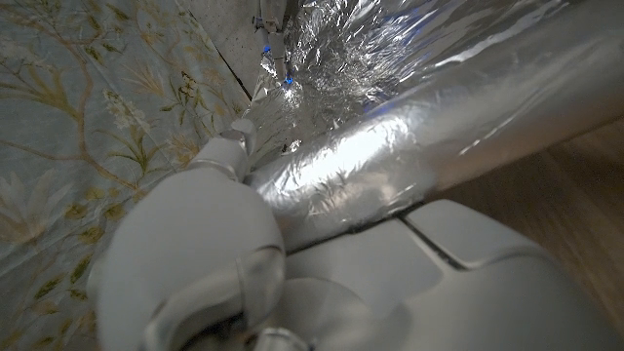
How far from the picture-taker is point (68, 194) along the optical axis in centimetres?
37.2

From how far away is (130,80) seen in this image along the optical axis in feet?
1.707

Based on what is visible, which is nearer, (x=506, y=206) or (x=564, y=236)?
(x=564, y=236)

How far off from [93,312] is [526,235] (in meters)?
0.577

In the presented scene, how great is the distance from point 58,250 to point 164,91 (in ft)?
1.330

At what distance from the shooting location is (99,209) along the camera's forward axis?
0.402 meters

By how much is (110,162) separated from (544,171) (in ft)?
2.064

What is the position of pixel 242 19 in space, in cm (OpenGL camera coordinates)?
(-25.8, 58.9, -85.8)

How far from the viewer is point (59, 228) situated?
1.159 feet

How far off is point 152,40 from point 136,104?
231 millimetres

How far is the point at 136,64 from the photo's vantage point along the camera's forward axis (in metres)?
0.548

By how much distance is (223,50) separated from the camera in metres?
0.936

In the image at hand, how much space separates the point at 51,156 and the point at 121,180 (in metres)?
0.100

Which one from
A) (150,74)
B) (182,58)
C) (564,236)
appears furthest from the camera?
(182,58)

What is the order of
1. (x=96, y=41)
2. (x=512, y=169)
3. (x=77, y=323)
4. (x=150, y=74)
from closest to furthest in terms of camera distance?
(x=512, y=169)
(x=77, y=323)
(x=96, y=41)
(x=150, y=74)

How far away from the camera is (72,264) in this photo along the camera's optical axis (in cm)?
35.7

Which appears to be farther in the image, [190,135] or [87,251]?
[190,135]

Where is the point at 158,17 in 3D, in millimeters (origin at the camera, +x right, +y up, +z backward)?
(-458, 463, -665)

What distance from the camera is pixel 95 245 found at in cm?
38.5

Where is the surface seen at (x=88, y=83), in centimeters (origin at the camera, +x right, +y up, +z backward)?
(-44.9, 18.4, -44.4)

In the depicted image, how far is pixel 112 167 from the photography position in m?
0.434

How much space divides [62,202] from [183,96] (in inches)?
15.03
